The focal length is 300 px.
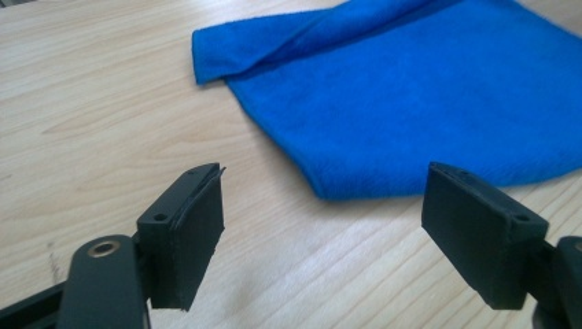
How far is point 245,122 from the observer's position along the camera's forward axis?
19.8 centimetres

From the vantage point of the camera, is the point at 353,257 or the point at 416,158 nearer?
the point at 353,257

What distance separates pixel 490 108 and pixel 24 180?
0.30m

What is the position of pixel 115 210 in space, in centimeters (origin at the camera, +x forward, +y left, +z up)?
(15.8, 9.4, -2.5)

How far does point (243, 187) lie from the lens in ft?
0.56

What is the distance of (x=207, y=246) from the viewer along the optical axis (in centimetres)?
8.1

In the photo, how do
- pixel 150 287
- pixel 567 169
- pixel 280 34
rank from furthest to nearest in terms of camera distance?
pixel 280 34, pixel 567 169, pixel 150 287

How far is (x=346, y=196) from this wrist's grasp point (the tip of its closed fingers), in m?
0.05

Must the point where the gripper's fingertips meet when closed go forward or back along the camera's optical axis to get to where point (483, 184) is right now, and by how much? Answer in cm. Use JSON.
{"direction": "back", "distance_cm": 3.4}

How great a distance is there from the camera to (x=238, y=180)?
0.17 meters

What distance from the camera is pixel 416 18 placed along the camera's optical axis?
28.0cm

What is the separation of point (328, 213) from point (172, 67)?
0.542ft

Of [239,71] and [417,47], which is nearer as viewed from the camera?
[239,71]

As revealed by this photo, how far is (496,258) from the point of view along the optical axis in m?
0.07

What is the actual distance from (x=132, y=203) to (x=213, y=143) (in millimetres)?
57

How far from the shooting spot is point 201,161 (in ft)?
0.59

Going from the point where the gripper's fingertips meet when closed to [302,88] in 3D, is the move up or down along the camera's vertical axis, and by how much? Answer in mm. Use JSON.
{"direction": "up", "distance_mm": 63}

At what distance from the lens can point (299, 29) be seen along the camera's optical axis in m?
0.23

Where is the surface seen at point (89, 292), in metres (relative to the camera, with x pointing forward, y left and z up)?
(0.051, 0.035, -0.022)

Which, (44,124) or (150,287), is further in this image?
(44,124)

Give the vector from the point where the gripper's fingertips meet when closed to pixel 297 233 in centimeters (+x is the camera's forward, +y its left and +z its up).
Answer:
(4.1, 0.7, -2.8)

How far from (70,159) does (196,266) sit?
5.92 inches

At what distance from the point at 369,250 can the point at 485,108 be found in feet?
0.46

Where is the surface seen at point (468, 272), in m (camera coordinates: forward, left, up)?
(0.075, -0.045, -0.027)

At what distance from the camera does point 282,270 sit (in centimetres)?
14.3

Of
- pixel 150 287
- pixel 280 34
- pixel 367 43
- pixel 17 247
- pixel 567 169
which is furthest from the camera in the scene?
pixel 367 43

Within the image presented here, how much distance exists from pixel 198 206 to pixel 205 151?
11.3 centimetres
